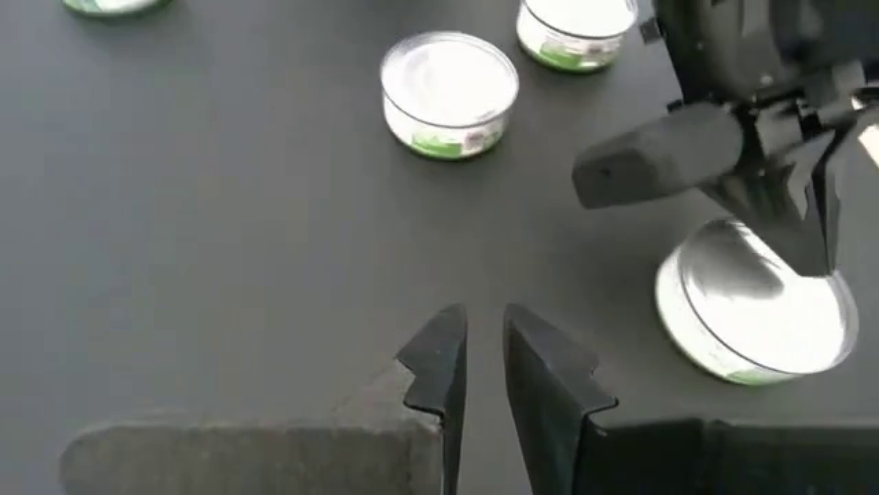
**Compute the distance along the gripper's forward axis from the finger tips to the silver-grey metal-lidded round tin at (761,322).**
9.1 centimetres

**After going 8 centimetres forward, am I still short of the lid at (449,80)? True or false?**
true

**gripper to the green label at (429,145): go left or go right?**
left

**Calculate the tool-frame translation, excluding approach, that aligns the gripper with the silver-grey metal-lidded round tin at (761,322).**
right: 14.2 centimetres, then down: 4.8 centimetres

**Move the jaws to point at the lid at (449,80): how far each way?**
left: 0.7 centimetres, then up: 6.1 centimetres

